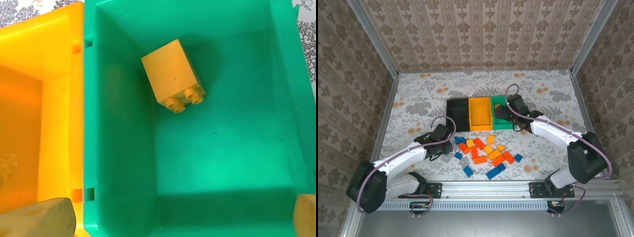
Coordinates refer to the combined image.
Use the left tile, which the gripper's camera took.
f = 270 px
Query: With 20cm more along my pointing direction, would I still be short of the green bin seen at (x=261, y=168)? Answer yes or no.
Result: No
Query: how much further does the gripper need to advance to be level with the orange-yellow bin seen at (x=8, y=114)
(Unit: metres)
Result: 0.136m
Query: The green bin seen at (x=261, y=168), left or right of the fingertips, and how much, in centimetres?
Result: Right 5.6cm
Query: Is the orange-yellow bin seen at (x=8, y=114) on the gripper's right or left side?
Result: Left
